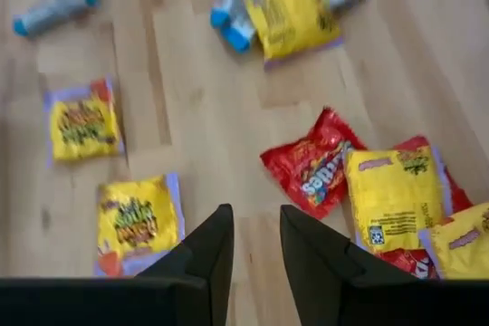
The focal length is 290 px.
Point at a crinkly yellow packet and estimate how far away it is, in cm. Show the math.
Position in the image: (80, 110)
Edges: (48, 126), (115, 115)
Apparent size = √((115 − 48)² + (126 − 115)²) = 68 px
Actual size ≈ 6.2 cm
Depth = focal length × actual size / apparent size = 290 × 6.2 / 68 = 26.4 cm
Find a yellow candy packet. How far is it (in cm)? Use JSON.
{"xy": [470, 244], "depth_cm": 20.1}
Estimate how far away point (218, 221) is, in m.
0.089
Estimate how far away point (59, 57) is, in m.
0.310
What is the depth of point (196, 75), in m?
0.287
